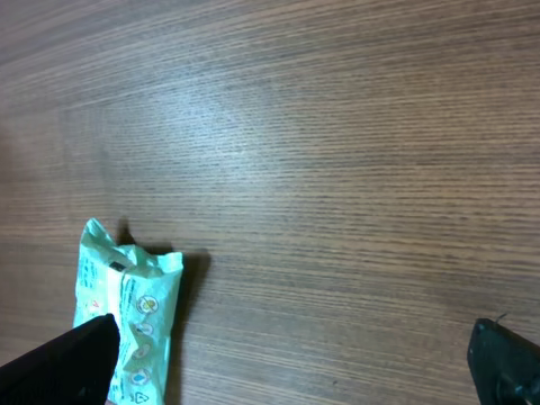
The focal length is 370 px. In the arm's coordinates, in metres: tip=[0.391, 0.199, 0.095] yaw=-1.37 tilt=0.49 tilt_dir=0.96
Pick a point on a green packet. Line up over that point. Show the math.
Green packet: pixel (128, 279)
Going straight down, the gripper lands at: (363, 253)
Gap right in the image ≈ -0.131 m
Gap up in the image ≈ -0.020 m
Image right, in the arm's axes = (cos(yaw), sin(yaw)) = (cos(-1.37), sin(-1.37)) = (0.199, -0.980)
Image up, in the arm's axes = (-sin(yaw), cos(yaw)) = (0.980, 0.199)
Move = gap right × image right + gap up × image up = -0.131 × (0.199, -0.980) + (-0.020) × (0.980, 0.199) = (-0.046, 0.124) m
Goal = tip + move = (0.391, 0.199) + (-0.046, 0.124) = (0.345, 0.323) m
Distance to move = √((-0.046)² + 0.124²) = 0.132 m
Lined up already (within 0.02 m)? 0.132 ≥ 0.02, so no
